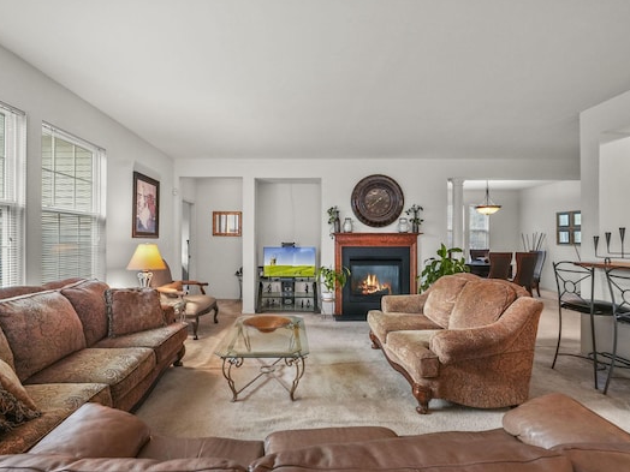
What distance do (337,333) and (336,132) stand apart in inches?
103

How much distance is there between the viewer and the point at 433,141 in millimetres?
4739

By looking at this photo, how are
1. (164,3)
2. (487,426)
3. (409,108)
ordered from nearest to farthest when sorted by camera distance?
(164,3)
(487,426)
(409,108)

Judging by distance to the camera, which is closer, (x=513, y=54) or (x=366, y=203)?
(x=513, y=54)

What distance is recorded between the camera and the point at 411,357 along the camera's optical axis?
2547mm

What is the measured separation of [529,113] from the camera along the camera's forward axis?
12.4 ft

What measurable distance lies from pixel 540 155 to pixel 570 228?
343 centimetres

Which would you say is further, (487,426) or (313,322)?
(313,322)

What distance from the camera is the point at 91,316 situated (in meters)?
2.60

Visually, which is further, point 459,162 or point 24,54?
point 459,162

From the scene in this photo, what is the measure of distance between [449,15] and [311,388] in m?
2.78

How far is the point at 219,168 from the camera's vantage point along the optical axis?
5609mm

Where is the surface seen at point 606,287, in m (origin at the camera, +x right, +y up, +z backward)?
(2.81, -0.50, -3.50)

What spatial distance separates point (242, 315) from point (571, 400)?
4676mm

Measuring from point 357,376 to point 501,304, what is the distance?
134 cm

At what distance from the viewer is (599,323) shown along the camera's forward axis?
140 inches

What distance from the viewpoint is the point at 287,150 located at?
5.12 m

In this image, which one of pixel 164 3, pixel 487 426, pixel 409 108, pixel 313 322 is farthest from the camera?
pixel 313 322

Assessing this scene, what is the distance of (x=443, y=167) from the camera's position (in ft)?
19.1

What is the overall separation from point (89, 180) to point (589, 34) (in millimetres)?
4317

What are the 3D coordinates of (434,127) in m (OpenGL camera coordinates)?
(1.41, 1.29, -4.18)

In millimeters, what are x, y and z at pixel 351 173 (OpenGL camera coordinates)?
(587, 1034, -5719)

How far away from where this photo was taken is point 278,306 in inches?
240
